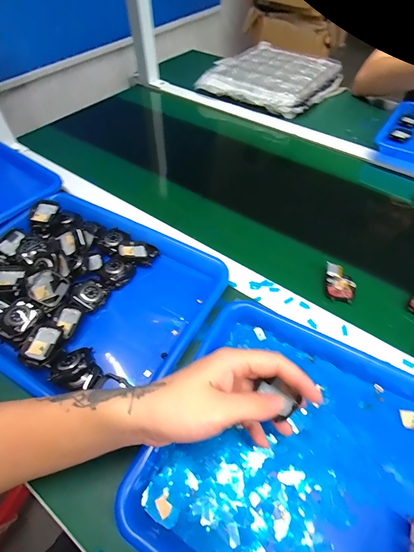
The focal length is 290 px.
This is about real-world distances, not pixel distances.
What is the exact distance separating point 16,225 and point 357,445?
0.521 metres

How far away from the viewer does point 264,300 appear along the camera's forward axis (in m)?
0.393

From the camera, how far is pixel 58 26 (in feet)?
3.569

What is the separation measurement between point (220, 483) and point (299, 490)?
7.4 cm

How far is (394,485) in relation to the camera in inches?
10.80

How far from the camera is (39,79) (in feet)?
3.226

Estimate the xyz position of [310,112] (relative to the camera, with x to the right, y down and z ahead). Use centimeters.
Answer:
(24.8, -39.3, 69.8)

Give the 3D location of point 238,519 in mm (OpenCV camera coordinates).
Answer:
(27, 214, 255)

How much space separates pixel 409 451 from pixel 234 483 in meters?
0.179

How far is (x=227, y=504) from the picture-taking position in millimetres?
260

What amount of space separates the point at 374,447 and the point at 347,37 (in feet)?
6.510

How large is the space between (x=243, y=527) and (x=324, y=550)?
69 mm

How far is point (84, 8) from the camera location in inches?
44.09

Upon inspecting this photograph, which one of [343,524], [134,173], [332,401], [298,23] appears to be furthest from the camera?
[298,23]

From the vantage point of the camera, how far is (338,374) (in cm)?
32.8

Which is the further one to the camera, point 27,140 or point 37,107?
point 37,107

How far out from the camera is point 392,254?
1.142m

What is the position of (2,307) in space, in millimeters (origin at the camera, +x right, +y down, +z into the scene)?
(-254, 40, 360)

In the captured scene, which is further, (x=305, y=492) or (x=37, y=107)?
(x=37, y=107)

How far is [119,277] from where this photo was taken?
0.391 m

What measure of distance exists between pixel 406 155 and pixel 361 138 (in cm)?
11.0

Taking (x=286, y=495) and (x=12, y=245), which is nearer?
(x=286, y=495)

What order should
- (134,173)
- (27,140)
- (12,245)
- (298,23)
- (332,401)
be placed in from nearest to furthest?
(332,401), (12,245), (27,140), (134,173), (298,23)
